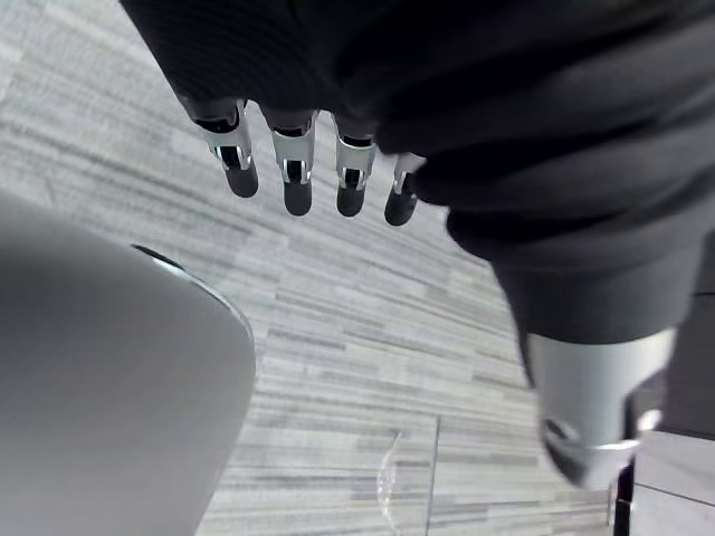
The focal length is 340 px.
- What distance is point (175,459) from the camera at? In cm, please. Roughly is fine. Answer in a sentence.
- Relative to the camera, point (175,459) sits at a depth of 15 centimetres.
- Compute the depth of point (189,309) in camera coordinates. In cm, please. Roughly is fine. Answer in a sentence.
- The camera sees point (189,309) at a depth of 15 centimetres.
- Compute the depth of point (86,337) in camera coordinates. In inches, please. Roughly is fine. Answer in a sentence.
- The distance between the lens and point (86,337) is 5 inches.
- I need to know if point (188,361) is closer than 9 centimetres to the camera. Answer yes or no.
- no
